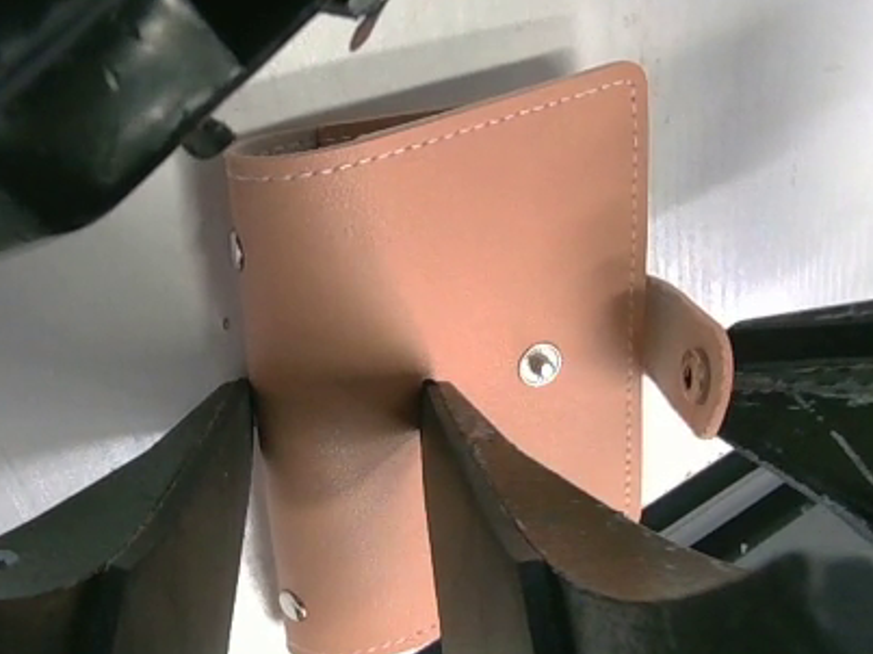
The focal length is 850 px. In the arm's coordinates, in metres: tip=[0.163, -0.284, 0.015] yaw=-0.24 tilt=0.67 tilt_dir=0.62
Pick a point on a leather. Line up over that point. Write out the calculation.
Leather: pixel (419, 245)
Where the gripper would land: (334, 399)
Offset right in the picture ≈ 0.010 m
Offset up in the picture ≈ 0.029 m
Picture right, in the arm's axes = (cos(yaw), sin(yaw)) = (cos(-0.24), sin(-0.24)) = (0.971, -0.238)
Picture up, in the arm's axes = (-sin(yaw), cos(yaw)) = (0.238, 0.971)
Move = offset right × picture right + offset up × picture up = 0.010 × (0.971, -0.238) + 0.029 × (0.238, 0.971) = (0.017, 0.026) m
Target = tip + move = (0.163, -0.284) + (0.017, 0.026) = (0.180, -0.258) m
Distance to move = √(0.017² + 0.026²) = 0.031 m
Lined up already (within 0.02 m)? 0.031 ≥ 0.02, so no
